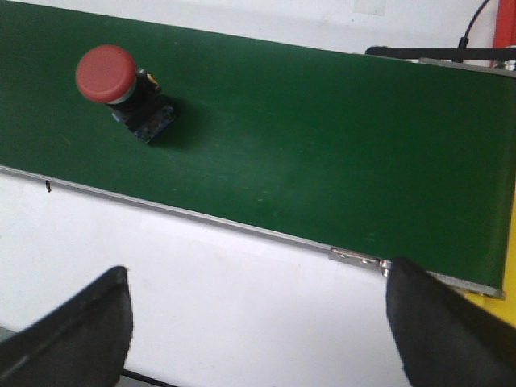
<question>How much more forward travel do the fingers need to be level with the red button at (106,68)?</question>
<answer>Around 15.6 cm forward.</answer>
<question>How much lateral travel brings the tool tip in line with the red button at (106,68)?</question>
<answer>That's 9.2 cm left.</answer>
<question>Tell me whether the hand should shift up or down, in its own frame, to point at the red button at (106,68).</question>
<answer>It's up.</answer>
